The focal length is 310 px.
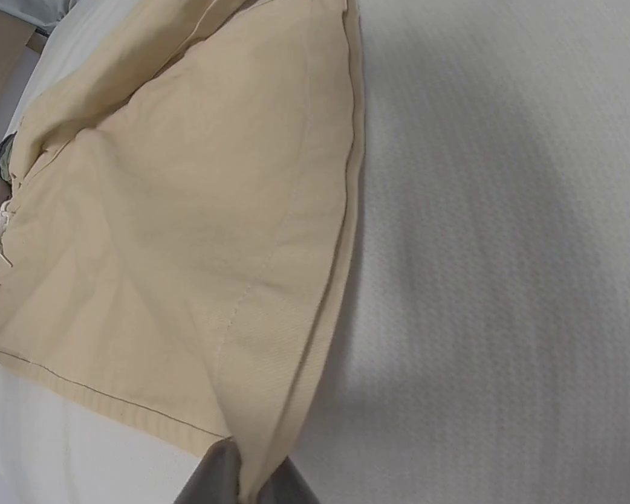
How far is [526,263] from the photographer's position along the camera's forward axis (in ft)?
0.271

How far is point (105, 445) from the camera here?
0.132m

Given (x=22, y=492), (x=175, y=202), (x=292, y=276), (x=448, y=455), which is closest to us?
(x=448, y=455)

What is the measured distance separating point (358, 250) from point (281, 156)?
0.050m

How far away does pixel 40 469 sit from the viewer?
0.526ft

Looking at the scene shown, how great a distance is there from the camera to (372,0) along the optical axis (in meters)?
0.131

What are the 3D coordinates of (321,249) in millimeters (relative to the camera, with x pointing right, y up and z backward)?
(2, 1, -106)

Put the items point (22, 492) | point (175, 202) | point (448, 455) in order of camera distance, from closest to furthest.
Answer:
point (448, 455), point (175, 202), point (22, 492)

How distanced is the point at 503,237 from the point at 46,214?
321 mm

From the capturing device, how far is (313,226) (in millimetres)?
110

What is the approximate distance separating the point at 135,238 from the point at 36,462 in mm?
243

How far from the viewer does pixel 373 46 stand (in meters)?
0.124

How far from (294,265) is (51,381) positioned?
0.207 m

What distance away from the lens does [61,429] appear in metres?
0.157

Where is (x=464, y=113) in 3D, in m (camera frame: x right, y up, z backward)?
(0.052, 0.046, -0.100)

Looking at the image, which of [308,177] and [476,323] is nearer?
[476,323]

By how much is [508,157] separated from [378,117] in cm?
4.8

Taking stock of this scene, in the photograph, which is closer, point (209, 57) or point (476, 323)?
point (476, 323)

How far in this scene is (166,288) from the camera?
0.406 feet

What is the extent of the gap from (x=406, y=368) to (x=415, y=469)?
3.0cm

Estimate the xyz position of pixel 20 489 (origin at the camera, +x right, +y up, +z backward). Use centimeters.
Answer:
(-29.1, -24.7, -17.4)

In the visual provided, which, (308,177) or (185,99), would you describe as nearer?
(308,177)

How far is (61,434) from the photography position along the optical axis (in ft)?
0.510
